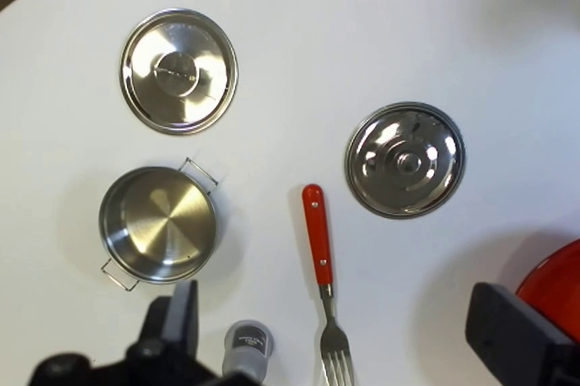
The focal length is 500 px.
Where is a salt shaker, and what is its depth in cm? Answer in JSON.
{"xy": [248, 336], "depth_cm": 42.9}
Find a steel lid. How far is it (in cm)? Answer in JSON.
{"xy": [179, 63], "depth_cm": 41.1}
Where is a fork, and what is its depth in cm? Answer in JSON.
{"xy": [335, 353], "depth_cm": 43.8}
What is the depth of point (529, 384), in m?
0.130
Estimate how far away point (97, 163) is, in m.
0.440
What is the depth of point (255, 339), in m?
0.428
